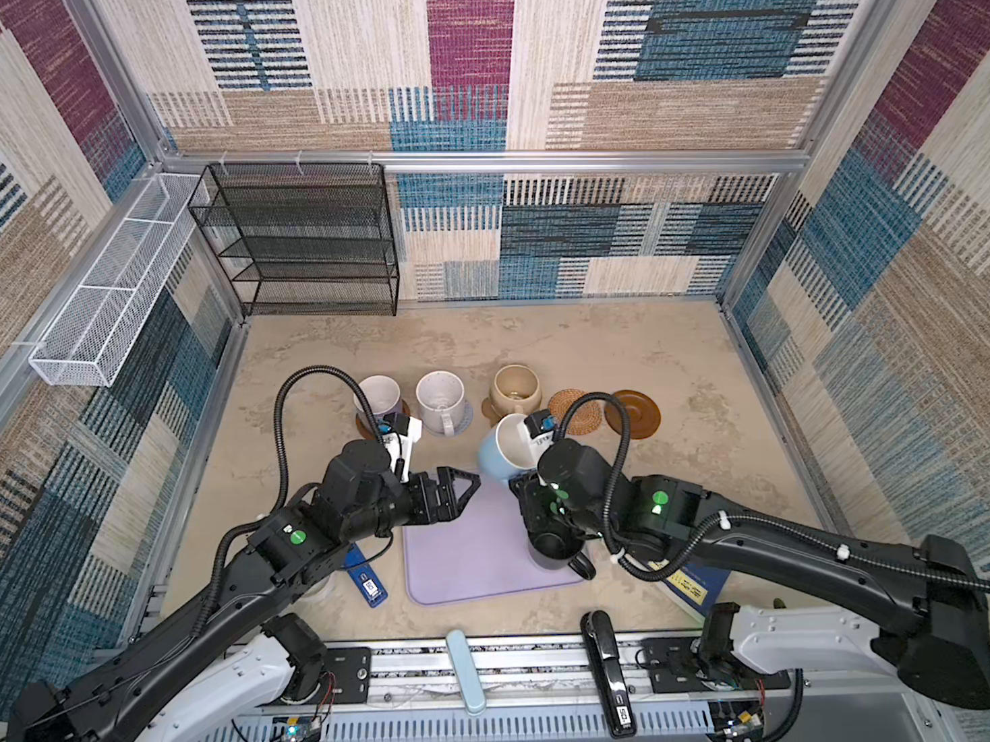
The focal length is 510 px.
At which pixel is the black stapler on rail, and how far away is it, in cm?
(595, 625), 74.3 cm
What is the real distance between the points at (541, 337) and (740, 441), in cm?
45.2
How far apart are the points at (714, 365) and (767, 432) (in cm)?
17.4
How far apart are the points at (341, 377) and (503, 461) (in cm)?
25.0
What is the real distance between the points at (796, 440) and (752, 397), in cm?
11.5
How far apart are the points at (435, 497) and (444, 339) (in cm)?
55.4
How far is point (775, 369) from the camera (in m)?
1.10
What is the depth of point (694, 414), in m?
1.05
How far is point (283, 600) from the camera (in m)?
0.52
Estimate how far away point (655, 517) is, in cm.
51.9
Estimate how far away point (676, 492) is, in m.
0.54
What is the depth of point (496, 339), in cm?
117.5
